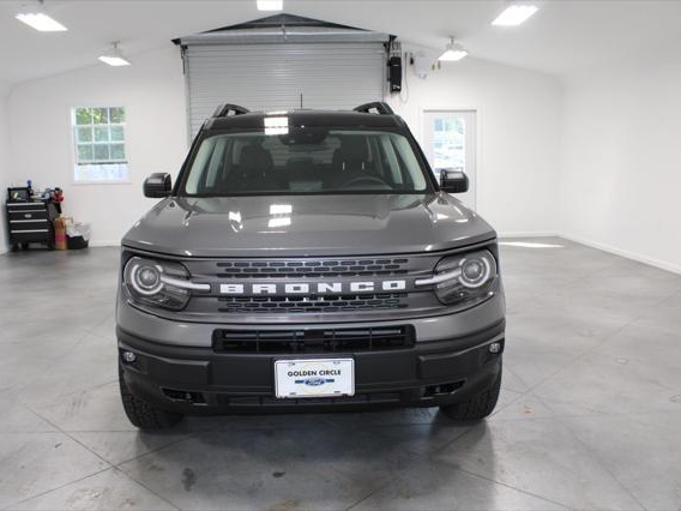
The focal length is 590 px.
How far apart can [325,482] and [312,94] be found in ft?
28.6

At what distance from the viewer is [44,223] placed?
365 inches

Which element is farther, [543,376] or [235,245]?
[543,376]

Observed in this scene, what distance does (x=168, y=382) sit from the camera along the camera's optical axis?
1.99m

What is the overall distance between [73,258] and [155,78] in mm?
3391

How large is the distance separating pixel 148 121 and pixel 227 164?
7.68 m

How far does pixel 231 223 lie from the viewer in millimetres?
2161

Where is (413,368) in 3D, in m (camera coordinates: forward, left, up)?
(1.95, -0.24, -0.37)

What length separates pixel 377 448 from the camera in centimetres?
250

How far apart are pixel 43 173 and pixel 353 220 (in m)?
9.36

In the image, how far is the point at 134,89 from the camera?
991 centimetres

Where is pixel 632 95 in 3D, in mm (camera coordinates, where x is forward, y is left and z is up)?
(7770, -3757, 2061)

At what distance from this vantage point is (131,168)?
10.0 meters

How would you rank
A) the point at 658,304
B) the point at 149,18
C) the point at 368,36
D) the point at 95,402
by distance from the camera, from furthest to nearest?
the point at 368,36 → the point at 149,18 → the point at 658,304 → the point at 95,402

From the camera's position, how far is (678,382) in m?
3.32

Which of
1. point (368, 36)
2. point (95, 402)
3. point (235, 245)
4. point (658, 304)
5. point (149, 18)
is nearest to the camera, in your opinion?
point (235, 245)

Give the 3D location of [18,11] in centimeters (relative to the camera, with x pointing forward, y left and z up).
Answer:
(606, 333, 252)

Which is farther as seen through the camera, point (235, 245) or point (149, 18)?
point (149, 18)

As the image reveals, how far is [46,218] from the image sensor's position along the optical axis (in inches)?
365

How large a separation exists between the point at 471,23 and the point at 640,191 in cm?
307

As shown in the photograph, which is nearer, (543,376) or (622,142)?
(543,376)

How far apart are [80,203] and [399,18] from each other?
6.02 meters

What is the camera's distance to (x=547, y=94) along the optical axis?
10.3 metres
